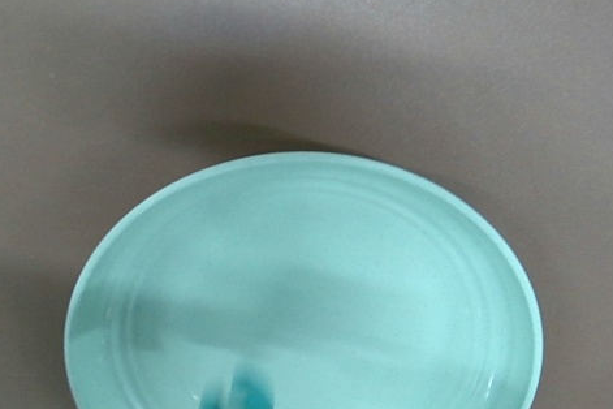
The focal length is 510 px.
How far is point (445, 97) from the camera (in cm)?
18.5
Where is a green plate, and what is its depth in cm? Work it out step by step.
Pixel: (363, 282)
Opposite edges: (71, 387), (531, 289)
Size in the image = √((531 − 71)² + (387 − 289)²) = 470 px
True size ≈ 19.1 cm
Depth = focal length × true size ÷ size in the image = 510 × 19.1 ÷ 470 = 20.7 cm
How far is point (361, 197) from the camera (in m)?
0.19
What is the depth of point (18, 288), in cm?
22.7
